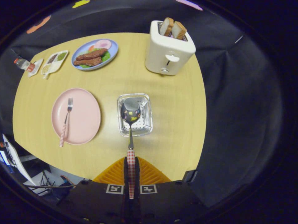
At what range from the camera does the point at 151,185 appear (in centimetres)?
6.4

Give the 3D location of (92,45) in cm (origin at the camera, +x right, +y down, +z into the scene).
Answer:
(-22.9, -34.7, 29.0)

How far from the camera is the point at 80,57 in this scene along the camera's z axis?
0.838 feet

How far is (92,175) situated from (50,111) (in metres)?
0.324

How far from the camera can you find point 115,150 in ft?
0.896

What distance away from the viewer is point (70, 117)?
0.260 metres

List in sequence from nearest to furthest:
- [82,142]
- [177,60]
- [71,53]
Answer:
1. [177,60]
2. [82,142]
3. [71,53]

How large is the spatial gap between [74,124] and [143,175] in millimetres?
299

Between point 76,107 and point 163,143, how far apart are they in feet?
1.039

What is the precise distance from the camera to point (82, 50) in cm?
28.0

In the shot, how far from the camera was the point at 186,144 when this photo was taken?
1.014ft

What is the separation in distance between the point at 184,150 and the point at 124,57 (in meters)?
0.451

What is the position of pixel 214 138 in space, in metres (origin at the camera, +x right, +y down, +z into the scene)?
(0.280, 0.120, 0.335)

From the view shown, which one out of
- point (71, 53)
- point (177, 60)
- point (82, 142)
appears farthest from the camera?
point (71, 53)

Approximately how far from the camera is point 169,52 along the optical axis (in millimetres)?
200

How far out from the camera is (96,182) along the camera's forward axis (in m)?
0.056

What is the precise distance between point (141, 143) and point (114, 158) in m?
0.103

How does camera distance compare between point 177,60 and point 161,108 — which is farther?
point 161,108

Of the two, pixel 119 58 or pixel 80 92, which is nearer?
pixel 80 92

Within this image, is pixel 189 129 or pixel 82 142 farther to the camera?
pixel 189 129

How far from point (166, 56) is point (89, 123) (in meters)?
0.313

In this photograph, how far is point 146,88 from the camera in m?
0.323

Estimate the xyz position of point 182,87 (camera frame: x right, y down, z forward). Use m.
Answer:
(0.127, -0.102, 0.345)
